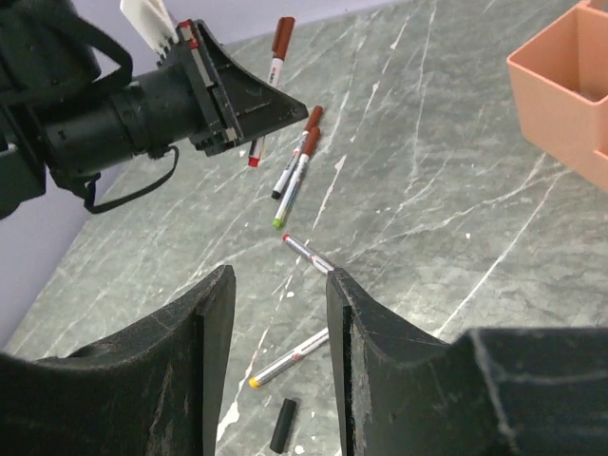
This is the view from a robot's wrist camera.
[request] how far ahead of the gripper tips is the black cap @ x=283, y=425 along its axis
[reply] Counting only the direction the gripper points, the black cap @ x=283, y=425 is ahead of the jaw tips by 1.2 centimeters.
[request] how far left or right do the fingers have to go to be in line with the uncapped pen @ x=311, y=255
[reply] The left-right offset of the uncapped pen @ x=311, y=255 with respect to the end effector is 1.9 centimeters right.
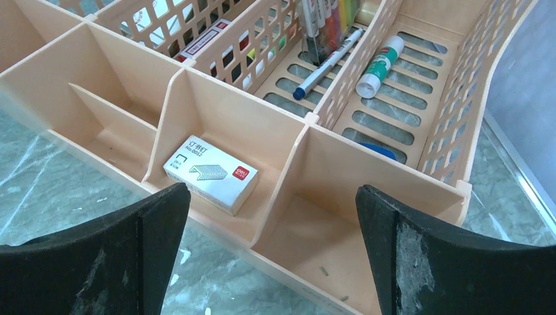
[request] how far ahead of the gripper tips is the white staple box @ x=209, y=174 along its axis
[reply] Counting only the direction the gripper points, the white staple box @ x=209, y=174 is ahead of the jaw tips by 2.5 centimeters.
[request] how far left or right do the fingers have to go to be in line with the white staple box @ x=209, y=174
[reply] The left-right offset of the white staple box @ x=209, y=174 with respect to the end effector is 4.1 centimeters left.
